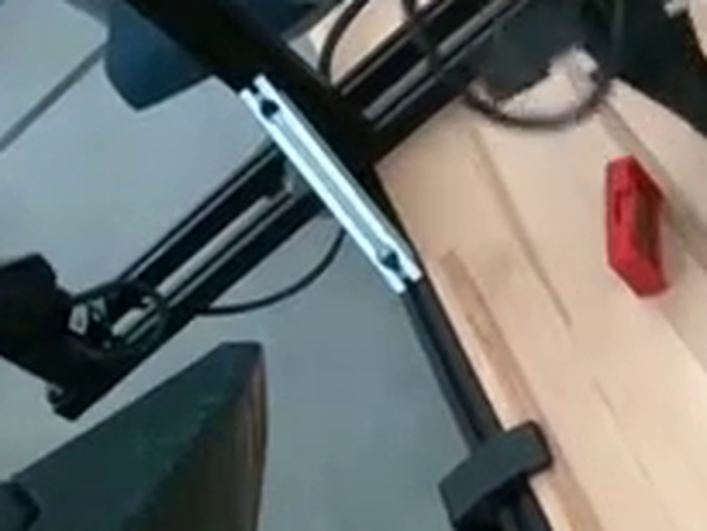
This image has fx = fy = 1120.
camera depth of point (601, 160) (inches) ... 24.1
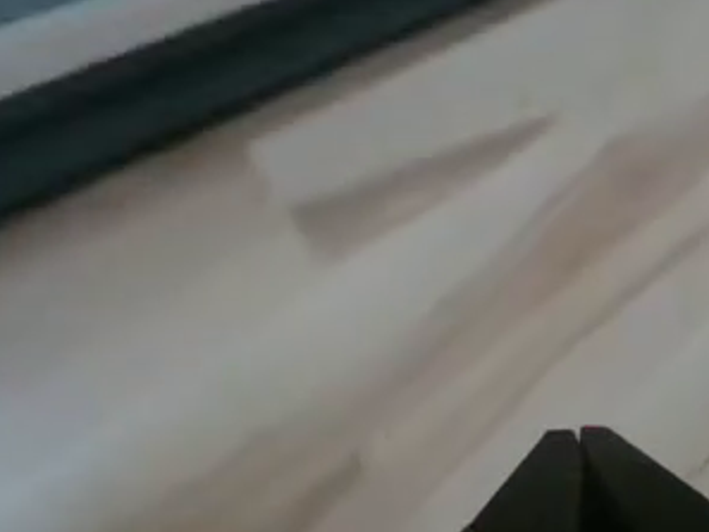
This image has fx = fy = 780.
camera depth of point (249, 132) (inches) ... 9.2
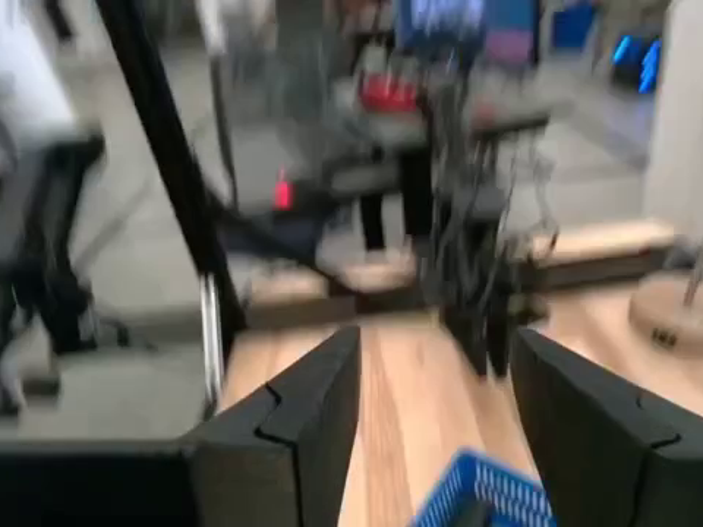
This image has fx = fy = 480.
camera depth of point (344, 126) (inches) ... 51.3
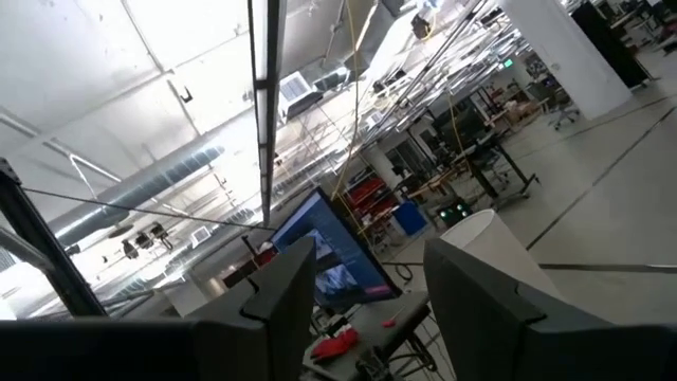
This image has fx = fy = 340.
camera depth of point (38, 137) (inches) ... 102.7
